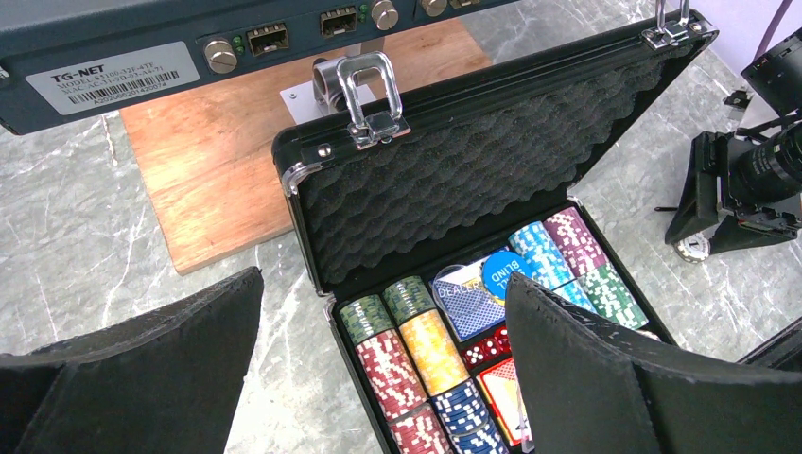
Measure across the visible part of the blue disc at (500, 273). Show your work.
Real size ≈ 4.8 cm
Edges: (486, 287), (520, 256)
Size in the image = √((520 - 486)² + (287 - 256)²) = 46 px
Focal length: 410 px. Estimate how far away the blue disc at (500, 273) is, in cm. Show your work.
Distance = focal length × real size / size in the image = 410 × 4.8 / 46 = 42.8 cm
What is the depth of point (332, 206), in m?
0.254
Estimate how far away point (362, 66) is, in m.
0.188
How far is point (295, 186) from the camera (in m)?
0.198
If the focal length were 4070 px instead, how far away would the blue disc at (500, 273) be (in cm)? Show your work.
Distance = focal length × real size / size in the image = 4070 × 4.8 / 46 = 424.7 cm
